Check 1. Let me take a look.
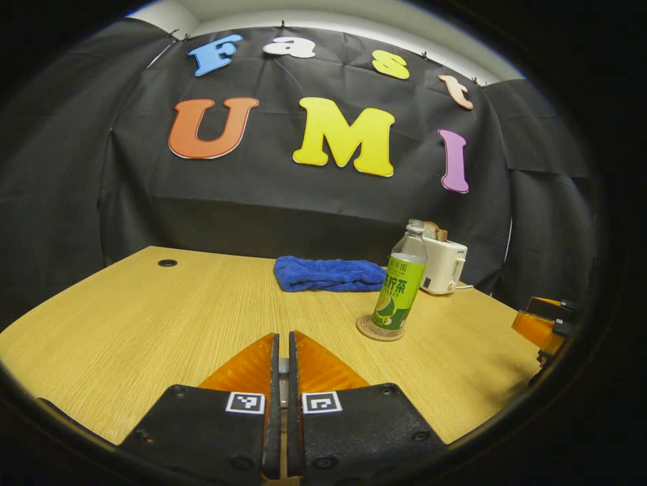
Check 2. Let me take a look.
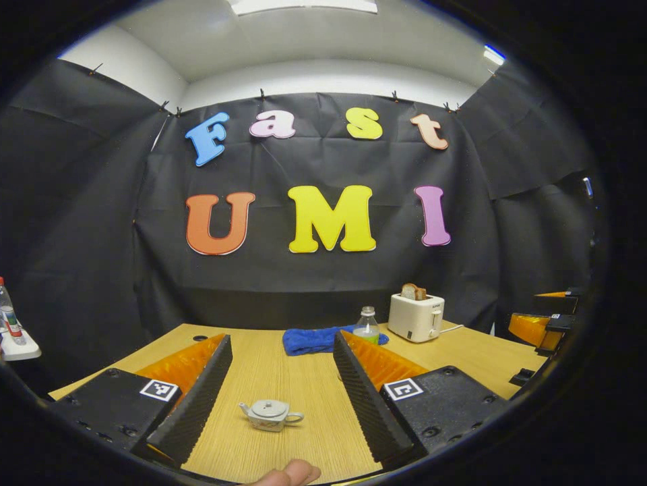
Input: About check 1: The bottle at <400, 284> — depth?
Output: Depth: 28.1 centimeters.
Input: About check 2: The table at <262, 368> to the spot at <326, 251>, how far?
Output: approx 50.1 centimeters
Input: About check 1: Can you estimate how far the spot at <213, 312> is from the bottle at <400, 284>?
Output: It comes to 28.1 centimeters.
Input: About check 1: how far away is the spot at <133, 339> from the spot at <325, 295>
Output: Roughly 36.0 centimeters in a straight line.
